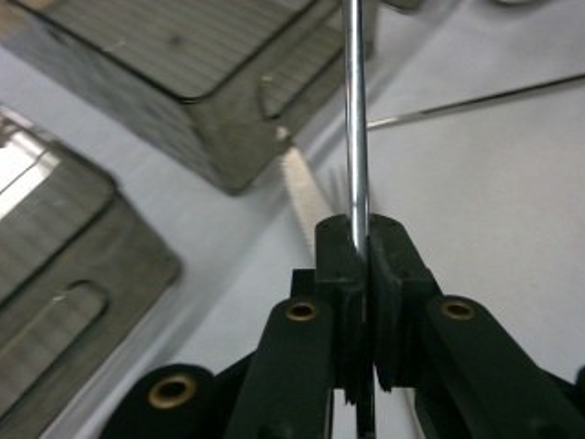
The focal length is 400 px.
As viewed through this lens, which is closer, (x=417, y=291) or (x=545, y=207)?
(x=417, y=291)

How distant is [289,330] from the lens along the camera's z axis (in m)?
0.067

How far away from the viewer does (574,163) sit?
0.214m

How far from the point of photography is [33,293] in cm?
13.6

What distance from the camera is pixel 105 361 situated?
19.1 centimetres

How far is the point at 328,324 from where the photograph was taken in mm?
67

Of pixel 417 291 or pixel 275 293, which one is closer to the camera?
pixel 417 291

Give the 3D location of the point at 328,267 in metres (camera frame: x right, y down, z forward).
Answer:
(0.008, 0.010, 0.083)

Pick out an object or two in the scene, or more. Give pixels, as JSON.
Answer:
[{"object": "rod", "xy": [355, 110]}]

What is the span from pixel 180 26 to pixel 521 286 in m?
0.290

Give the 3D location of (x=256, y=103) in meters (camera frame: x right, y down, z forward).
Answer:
(-0.017, -0.055, 0.191)

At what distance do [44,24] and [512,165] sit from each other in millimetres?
259

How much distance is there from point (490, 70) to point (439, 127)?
0.062 meters

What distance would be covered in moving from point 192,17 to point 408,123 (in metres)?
0.188

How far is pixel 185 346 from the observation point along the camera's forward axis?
19.4 centimetres

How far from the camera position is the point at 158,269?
190mm

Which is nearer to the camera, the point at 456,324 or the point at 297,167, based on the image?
the point at 456,324

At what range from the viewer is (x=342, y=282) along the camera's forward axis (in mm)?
78
